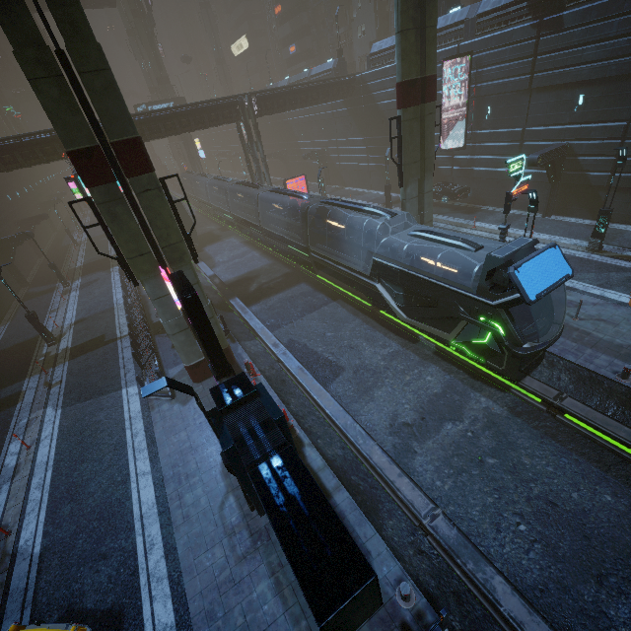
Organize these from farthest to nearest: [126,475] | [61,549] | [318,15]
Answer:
1. [318,15]
2. [126,475]
3. [61,549]

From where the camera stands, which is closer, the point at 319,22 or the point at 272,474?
the point at 272,474

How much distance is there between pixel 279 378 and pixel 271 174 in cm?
5688

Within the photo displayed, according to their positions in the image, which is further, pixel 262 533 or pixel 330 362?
pixel 330 362

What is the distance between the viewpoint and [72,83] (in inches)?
373

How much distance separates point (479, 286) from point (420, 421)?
5.69 m

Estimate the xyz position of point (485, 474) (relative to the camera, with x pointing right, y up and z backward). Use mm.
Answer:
(5669, -5307, -10516)

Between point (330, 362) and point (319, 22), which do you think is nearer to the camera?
point (330, 362)

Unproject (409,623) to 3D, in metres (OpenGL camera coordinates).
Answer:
(2.13, -6.98, -7.15)

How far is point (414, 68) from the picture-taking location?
14656mm

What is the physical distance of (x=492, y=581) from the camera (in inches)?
305

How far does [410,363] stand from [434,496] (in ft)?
20.5

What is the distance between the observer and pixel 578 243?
19797mm

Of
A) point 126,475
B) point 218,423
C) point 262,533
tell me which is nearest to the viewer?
point 218,423

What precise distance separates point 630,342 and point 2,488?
83.2ft

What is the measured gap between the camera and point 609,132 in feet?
63.4

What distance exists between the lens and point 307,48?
53156mm

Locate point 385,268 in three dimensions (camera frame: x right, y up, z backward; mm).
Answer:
(3343, 2252, -15172)

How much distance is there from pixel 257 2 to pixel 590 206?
266 feet

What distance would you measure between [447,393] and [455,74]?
87.4 feet

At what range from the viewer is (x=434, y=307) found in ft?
44.2

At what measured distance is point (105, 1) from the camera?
4644cm

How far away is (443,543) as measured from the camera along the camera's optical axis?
337 inches
